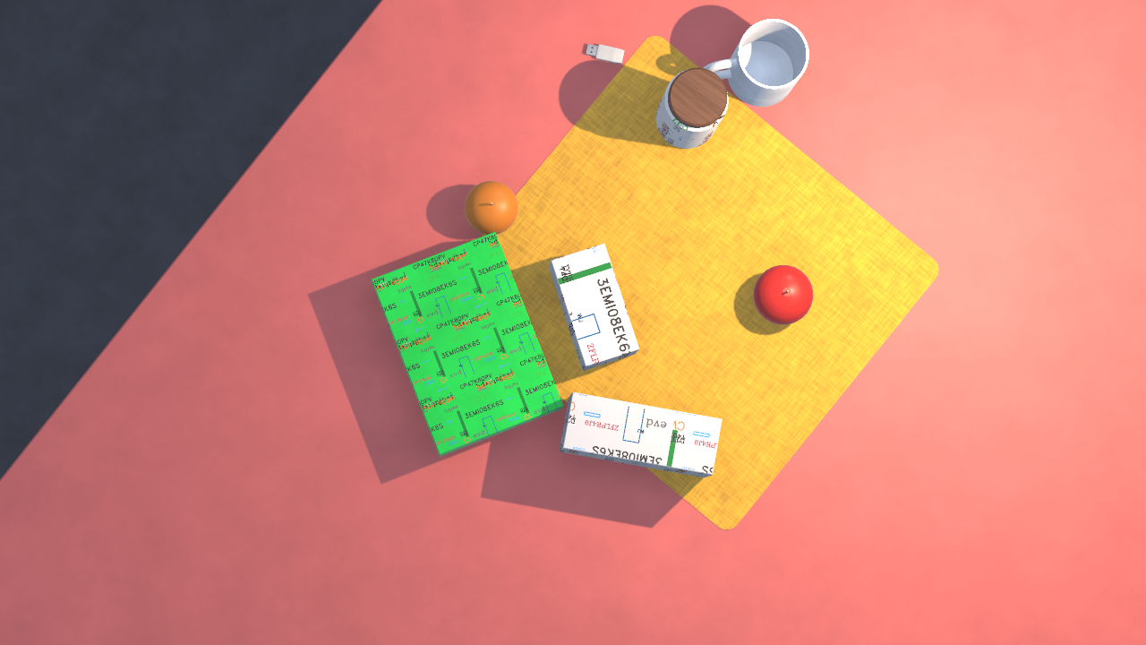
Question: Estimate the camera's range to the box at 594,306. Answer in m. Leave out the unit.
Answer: 2.80

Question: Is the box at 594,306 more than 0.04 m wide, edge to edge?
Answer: Yes

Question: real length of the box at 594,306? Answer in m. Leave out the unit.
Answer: 0.13

